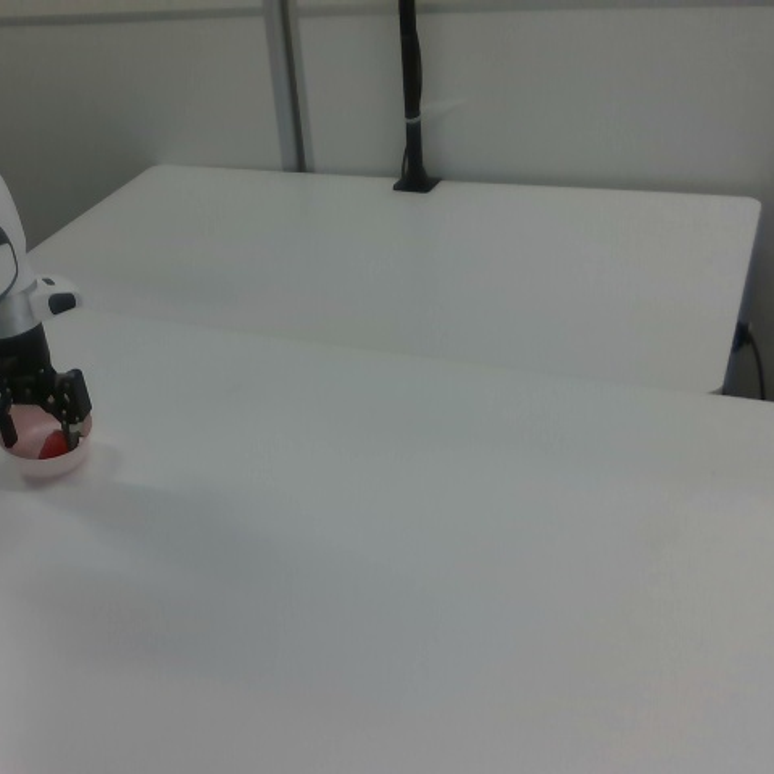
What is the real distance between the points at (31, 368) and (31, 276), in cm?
10.6
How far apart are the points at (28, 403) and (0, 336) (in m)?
0.114
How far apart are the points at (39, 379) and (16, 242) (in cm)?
17.1
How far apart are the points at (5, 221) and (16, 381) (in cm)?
20.5
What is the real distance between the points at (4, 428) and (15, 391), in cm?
6.4
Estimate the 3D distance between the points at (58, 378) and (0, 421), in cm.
11.3
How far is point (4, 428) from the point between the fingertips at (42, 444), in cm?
5.1
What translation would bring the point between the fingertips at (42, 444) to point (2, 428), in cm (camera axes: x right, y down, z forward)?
-4.6, -2.1, -1.3
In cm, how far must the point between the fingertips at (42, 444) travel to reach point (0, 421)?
5.8
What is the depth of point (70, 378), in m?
1.140
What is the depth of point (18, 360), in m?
1.112
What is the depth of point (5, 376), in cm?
112.1
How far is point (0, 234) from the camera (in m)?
1.016
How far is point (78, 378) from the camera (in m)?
1.153
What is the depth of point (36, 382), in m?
1.150
